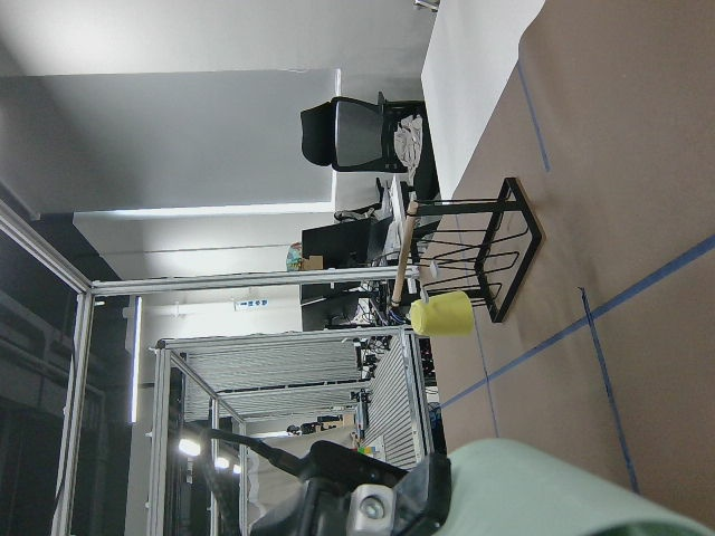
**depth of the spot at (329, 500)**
About 10.3 inches.

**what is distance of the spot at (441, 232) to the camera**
Depth: 48.4 inches.

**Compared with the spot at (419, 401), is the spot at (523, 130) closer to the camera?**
Yep.

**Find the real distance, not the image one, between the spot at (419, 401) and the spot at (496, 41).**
Best guess: 49.0 inches.

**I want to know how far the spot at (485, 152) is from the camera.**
Roughly 36.3 inches from the viewpoint.

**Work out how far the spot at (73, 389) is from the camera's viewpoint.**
Estimated at 50.0 inches.

